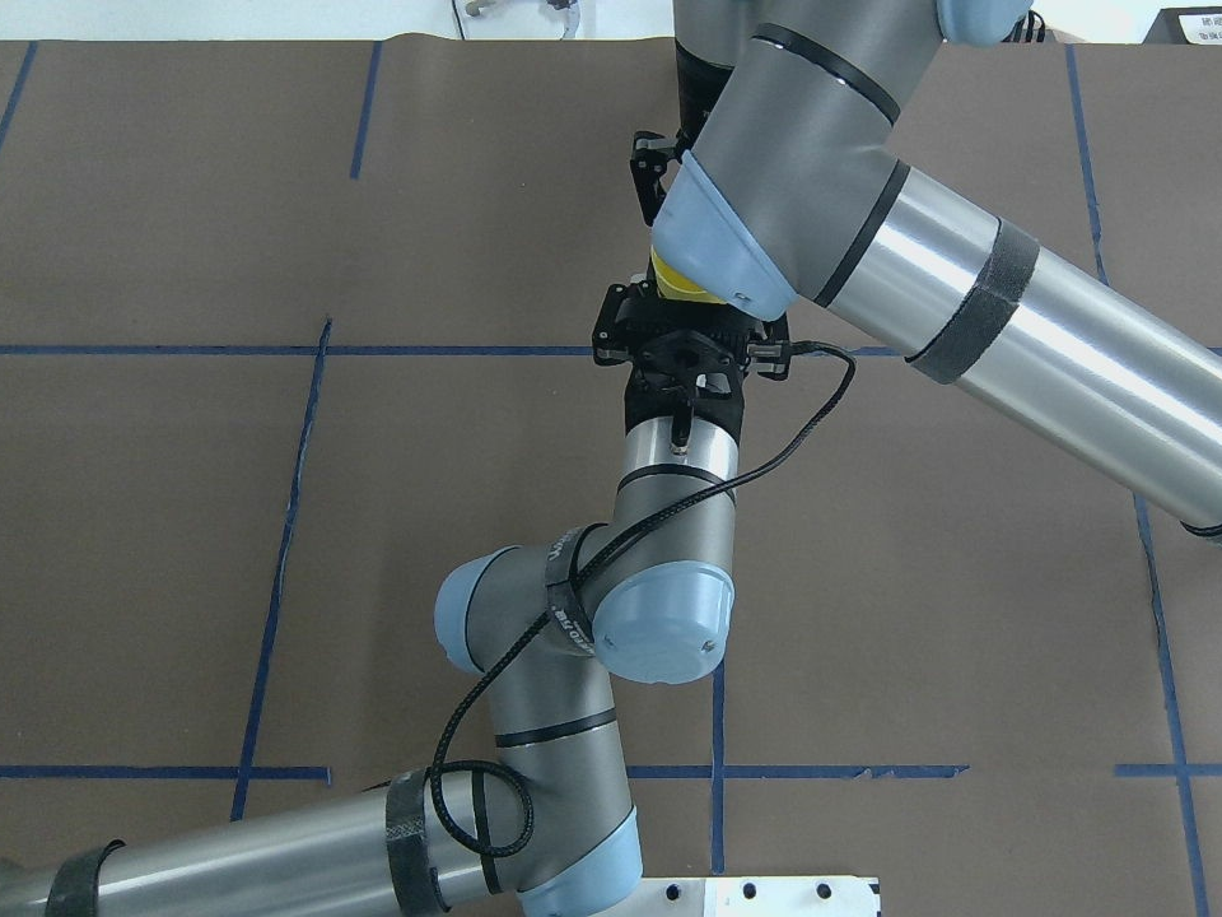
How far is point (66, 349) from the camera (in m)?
0.893
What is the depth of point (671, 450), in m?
0.543
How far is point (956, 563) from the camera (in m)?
0.822
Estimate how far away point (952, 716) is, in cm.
77.5
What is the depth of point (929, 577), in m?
0.820
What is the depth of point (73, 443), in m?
0.858
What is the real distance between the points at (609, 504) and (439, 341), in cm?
24.8
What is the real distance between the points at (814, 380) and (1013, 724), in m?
0.367
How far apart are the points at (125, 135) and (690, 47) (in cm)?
82.8
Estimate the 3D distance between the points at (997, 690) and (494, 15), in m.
1.061
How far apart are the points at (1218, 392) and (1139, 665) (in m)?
0.469
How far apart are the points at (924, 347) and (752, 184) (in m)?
0.106
